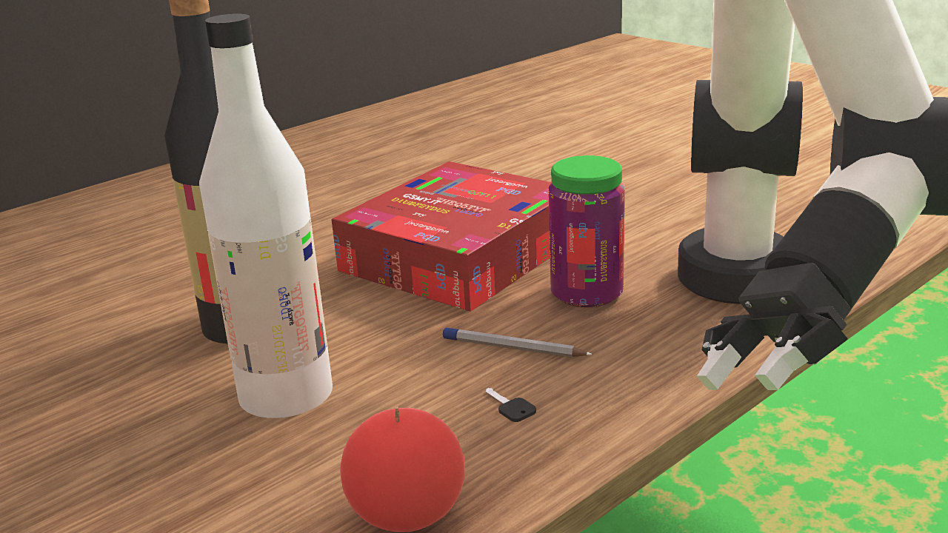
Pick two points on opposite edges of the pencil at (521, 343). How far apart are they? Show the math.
True size ≈ 13.1 cm
Edge pixels: (443, 332), (591, 354)
Size in pixels = √((591 - 443)² + (354 - 332)²) = 150 px
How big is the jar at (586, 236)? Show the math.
True size ≈ 13.6 cm
Edge pixels: (586, 155), (586, 306)
Size in pixels = 306 - 155 = 151 px
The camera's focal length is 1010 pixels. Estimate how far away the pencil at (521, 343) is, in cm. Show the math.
Distance = focal length × true size / size in pixels = 1010 × 13.1 / 150 = 88.2 cm
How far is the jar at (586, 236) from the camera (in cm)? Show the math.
Distance = focal length × true size / size in pixels = 1010 × 13.6 / 151 = 91.0 cm
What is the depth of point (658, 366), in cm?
82.3
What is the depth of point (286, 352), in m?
0.76
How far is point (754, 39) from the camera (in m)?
0.78
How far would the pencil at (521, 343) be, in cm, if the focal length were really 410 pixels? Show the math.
Distance = focal length × true size / size in pixels = 410 × 13.1 / 150 = 35.8 cm
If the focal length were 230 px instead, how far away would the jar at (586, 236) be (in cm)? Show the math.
Distance = focal length × true size / size in pixels = 230 × 13.6 / 151 = 20.7 cm
